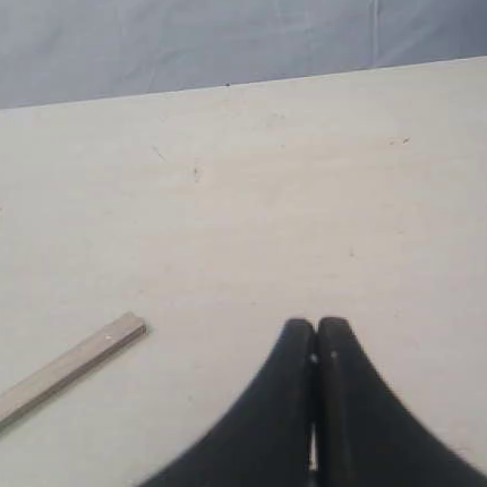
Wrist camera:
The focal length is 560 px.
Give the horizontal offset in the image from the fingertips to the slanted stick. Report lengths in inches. left by 6.0 in
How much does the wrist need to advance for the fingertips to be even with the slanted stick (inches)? 6.8 in
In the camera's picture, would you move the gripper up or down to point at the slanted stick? down
